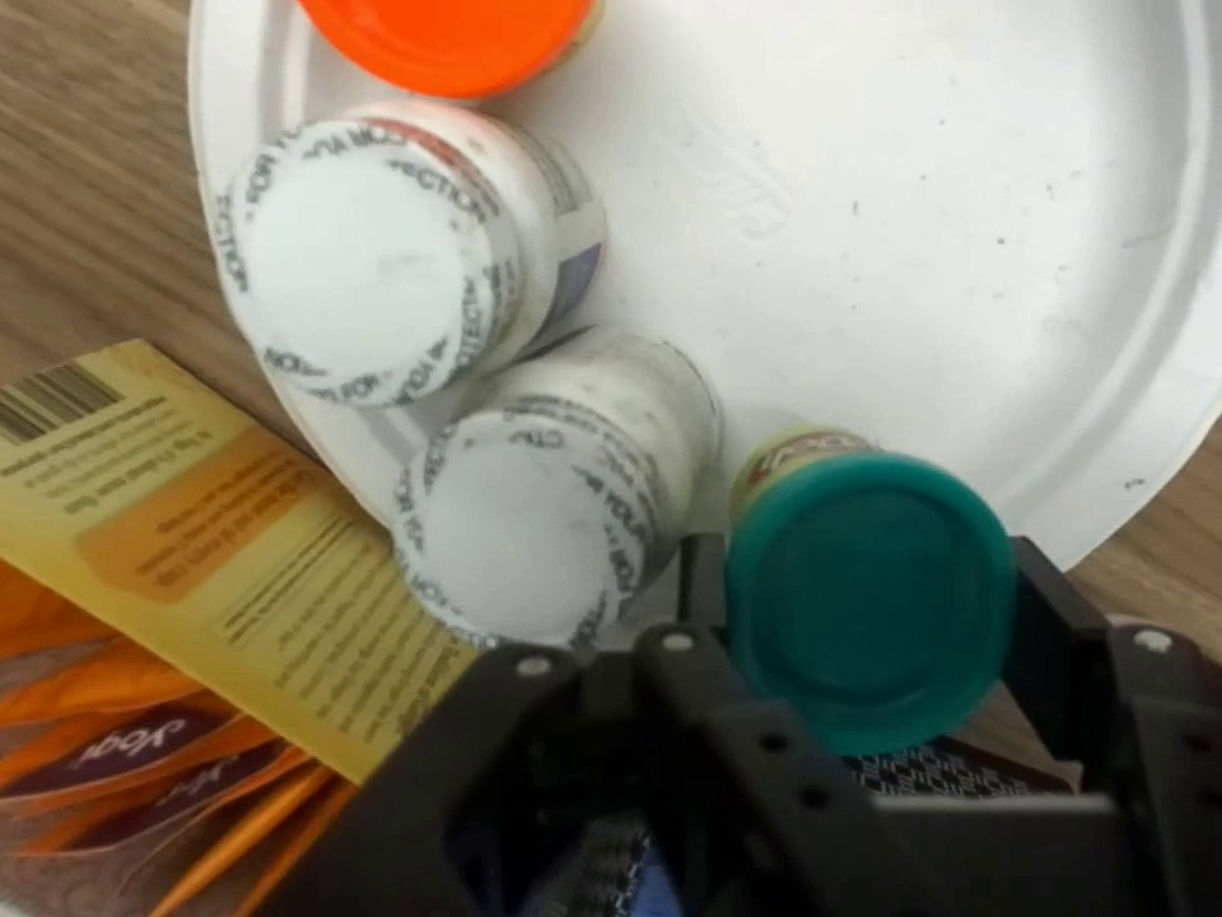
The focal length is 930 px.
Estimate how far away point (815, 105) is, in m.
0.20
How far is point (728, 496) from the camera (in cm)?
22.1
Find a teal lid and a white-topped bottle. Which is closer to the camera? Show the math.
Teal lid: at (868, 564), depth ≈ 15.6 cm
White-topped bottle: at (546, 494), depth ≈ 13.3 cm
Comparison: 13.3 < 15.6
Answer: white-topped bottle
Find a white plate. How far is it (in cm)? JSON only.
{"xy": [959, 195], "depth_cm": 19.9}
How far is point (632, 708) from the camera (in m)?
0.12
